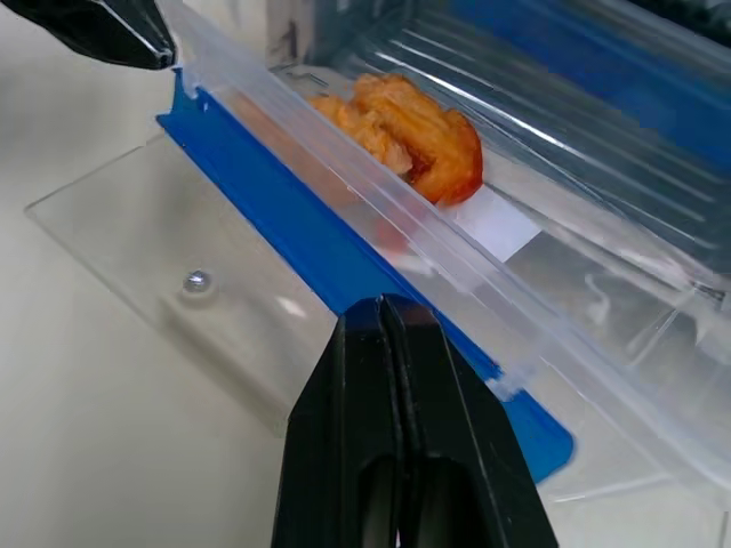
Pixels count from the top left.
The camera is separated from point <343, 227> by 5.0 inches.
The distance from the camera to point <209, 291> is 6.9 inches.
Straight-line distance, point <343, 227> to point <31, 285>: 5.2 inches.
